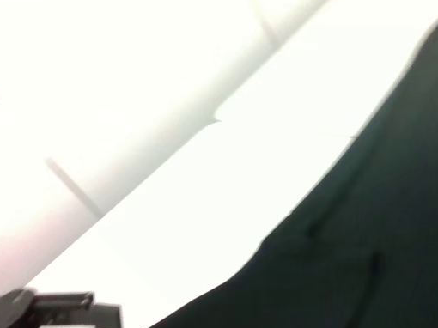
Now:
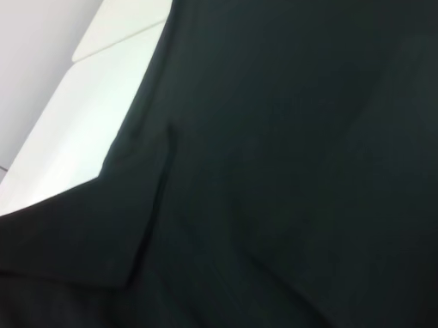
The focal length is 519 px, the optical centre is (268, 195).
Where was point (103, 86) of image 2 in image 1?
[252, 185]
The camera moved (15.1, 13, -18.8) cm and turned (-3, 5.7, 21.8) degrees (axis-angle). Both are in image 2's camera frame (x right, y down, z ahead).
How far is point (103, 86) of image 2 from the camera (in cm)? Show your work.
Match in image 1: (252, 185)
Lens distortion: small
Without the rotation = (252, 185) rotated by (3, -5.7, -21.8) degrees = (193, 175)
Parallax in x = 193 - 103 = 90 px
Pixels from centre = 193 - 268 = -75 px
Depth = (focal length * move right - pixels from centre * move ahead) / parallax = (519 * 15.1 - (-75) * (-18.8)) / 90 = (7836.9 - 1410) / 90 = 6426.9 / 90 = 71.4 cm
